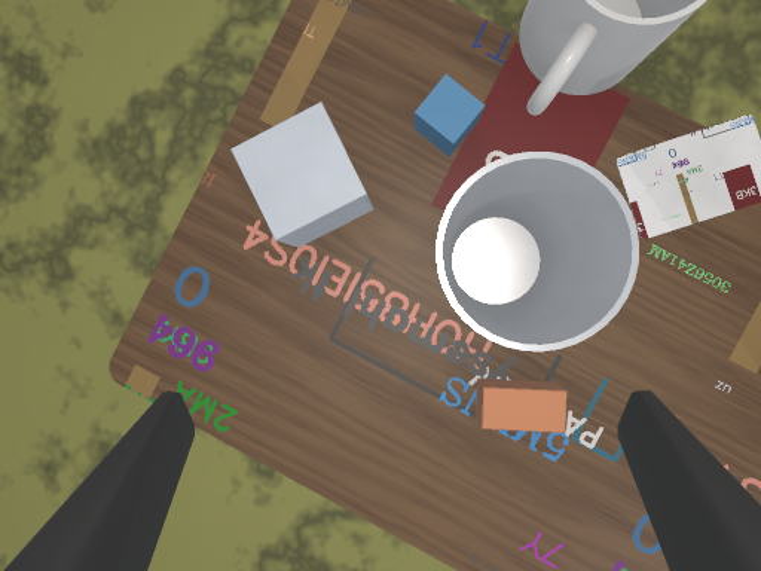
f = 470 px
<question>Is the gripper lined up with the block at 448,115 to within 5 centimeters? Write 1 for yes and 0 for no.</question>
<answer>1</answer>
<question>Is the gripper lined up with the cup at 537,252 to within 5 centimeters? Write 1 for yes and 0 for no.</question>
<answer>0</answer>
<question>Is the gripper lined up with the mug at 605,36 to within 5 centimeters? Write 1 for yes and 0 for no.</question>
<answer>0</answer>
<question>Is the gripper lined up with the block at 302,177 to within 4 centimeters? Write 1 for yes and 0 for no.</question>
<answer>0</answer>
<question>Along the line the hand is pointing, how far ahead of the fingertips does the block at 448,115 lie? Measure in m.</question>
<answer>0.213 meters</answer>
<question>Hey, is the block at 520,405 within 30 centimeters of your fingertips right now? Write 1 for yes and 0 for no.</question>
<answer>1</answer>
